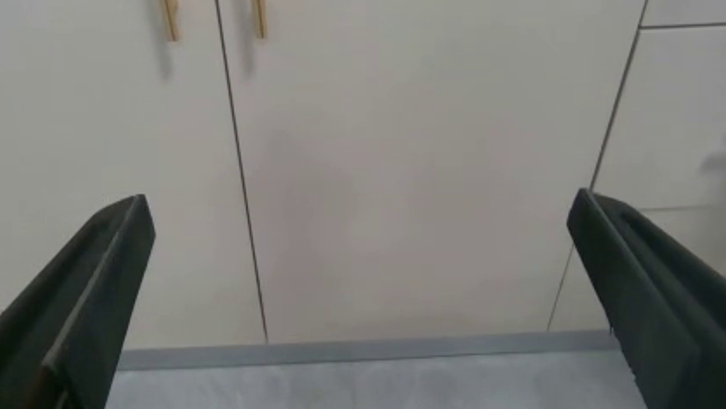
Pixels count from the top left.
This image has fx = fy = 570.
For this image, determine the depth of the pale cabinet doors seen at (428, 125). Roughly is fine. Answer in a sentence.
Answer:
Its depth is about 25 in.
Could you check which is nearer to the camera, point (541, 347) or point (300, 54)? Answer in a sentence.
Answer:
The closer one is point (300, 54).
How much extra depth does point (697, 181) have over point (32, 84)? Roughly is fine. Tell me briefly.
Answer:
By about 6 in.
